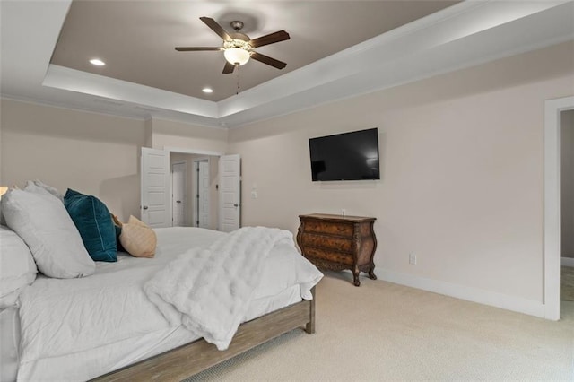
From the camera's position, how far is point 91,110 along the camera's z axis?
5285 mm

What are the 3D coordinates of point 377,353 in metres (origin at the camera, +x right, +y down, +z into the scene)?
(0.64, 1.15, 2.20)

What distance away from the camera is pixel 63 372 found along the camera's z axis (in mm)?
1312

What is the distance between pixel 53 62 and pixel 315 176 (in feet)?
12.7

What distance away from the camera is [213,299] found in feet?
5.68

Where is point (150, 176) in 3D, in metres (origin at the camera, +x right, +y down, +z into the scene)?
(-2.36, -0.26, 5.39)

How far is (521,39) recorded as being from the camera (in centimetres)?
281

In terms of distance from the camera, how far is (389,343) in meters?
2.34

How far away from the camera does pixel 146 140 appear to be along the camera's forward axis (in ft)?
19.2

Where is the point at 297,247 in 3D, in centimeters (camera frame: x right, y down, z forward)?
(17, 94, 522)

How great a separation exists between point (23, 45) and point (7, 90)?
1.87 metres

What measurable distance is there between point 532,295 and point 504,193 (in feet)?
3.23

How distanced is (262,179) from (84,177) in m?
3.00

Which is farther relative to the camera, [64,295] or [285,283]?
[285,283]

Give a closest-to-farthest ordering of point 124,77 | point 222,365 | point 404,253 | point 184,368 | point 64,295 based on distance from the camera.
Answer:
point 64,295, point 184,368, point 222,365, point 404,253, point 124,77

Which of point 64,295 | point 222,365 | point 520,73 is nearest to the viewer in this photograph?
point 64,295

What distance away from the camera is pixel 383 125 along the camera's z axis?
410 cm

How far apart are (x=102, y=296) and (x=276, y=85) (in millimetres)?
3893

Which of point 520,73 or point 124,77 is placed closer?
point 520,73

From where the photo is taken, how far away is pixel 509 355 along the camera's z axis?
7.17 feet

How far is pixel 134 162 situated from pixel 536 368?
239 inches

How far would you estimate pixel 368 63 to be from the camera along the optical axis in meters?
3.56

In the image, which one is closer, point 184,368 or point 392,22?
point 184,368
